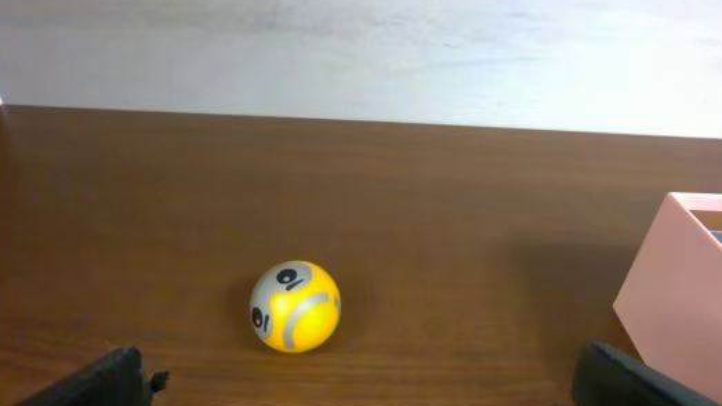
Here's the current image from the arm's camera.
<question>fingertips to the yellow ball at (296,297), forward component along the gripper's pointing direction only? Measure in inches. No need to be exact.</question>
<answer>6</answer>
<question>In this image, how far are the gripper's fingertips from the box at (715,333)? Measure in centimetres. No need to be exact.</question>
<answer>24</answer>
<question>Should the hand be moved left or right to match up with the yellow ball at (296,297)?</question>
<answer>left</answer>
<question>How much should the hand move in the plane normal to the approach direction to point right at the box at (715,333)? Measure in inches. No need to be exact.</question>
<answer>right: 7, down: 4</answer>
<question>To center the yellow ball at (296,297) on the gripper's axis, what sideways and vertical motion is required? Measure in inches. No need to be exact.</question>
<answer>left: 2, down: 4</answer>
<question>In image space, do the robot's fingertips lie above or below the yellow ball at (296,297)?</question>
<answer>below</answer>
